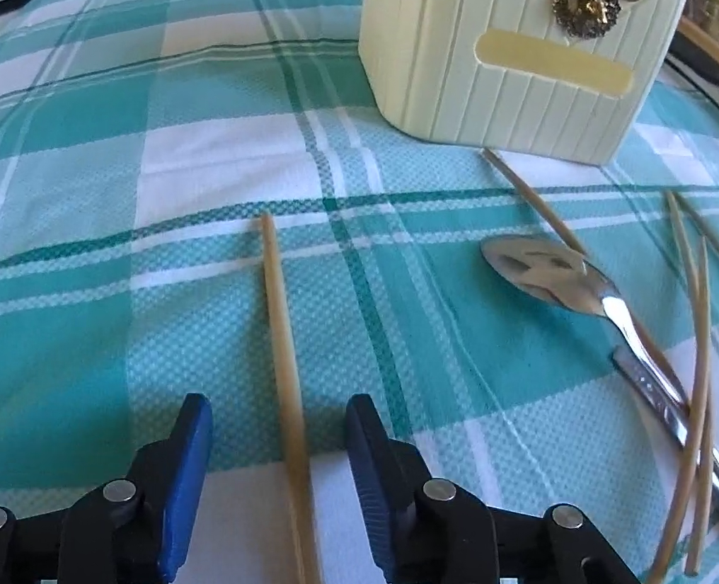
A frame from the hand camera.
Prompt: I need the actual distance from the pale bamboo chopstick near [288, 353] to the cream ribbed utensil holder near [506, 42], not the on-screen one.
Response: 16.2 cm

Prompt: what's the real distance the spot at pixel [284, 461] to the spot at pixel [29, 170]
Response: 18.6 cm

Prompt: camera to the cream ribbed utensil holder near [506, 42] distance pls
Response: 16.6 cm

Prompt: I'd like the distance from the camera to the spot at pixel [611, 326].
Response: 16.2 cm

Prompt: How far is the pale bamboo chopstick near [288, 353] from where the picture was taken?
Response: 13.2 cm

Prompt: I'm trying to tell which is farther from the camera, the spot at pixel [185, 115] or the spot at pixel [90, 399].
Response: the spot at pixel [185, 115]

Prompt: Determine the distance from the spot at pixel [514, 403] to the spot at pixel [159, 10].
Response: 39.9 cm

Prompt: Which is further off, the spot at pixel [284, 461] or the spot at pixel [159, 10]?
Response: the spot at pixel [159, 10]

